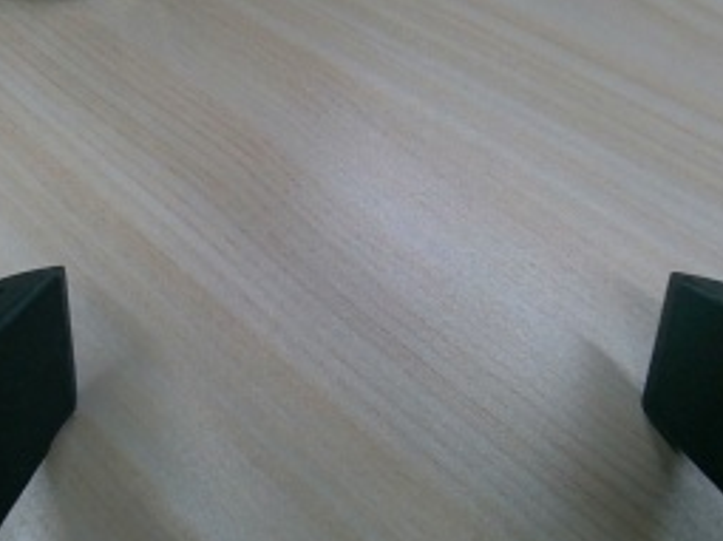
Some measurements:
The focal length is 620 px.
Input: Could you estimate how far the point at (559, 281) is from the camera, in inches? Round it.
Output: ~4 in
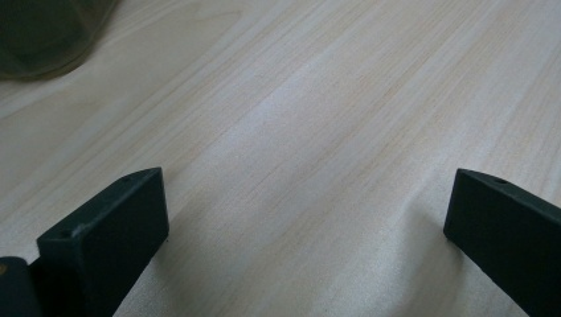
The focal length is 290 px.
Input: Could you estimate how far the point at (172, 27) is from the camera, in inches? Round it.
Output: ~6 in
